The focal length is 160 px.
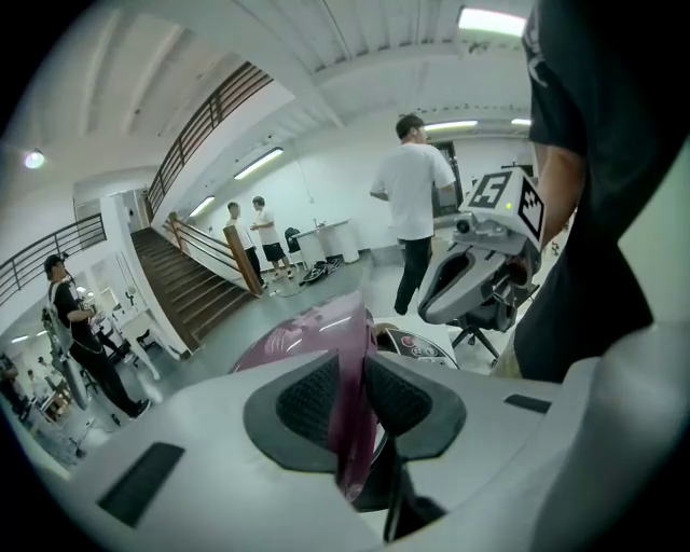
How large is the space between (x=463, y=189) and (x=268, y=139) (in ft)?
17.79

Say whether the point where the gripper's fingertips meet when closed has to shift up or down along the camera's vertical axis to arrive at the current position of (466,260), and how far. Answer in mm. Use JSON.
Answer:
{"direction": "up", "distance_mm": 69}

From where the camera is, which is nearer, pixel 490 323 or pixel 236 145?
pixel 490 323

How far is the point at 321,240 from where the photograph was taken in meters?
3.33

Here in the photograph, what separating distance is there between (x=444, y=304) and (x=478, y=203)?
0.13 m

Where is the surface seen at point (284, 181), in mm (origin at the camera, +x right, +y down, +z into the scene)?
(-1358, -1898, 2964)

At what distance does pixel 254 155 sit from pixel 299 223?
169.7 centimetres

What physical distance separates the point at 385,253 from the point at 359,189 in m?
1.30

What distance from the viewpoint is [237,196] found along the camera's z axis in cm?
331.0

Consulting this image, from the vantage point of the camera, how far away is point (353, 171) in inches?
103.70

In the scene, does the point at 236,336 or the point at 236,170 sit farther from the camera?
the point at 236,170

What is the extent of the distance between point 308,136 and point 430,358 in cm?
365.5

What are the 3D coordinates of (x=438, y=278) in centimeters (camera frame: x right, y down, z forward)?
(10.5, 0.7, 17.9)

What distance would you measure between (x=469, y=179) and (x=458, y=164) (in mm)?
582

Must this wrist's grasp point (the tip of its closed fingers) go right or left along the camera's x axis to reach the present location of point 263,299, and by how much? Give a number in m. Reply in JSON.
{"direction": "left", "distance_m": 1.412}

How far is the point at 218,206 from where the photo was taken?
3.54 m

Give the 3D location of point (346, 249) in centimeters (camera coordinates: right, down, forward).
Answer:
(-5.5, -41.9, 284.2)

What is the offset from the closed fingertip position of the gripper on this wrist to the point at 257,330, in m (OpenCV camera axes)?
(-1.083, 0.614, 1.568)

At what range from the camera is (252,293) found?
102.96 inches

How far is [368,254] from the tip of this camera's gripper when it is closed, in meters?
3.00

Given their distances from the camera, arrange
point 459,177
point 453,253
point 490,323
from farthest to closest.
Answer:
point 459,177 → point 490,323 → point 453,253

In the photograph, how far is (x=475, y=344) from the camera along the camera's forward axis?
1.07 meters

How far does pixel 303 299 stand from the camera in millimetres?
2110

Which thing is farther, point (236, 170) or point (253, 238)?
point (253, 238)

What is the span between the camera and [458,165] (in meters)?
3.94

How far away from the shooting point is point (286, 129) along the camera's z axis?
2.15 m

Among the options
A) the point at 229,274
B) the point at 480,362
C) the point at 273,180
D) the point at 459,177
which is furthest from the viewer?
the point at 459,177
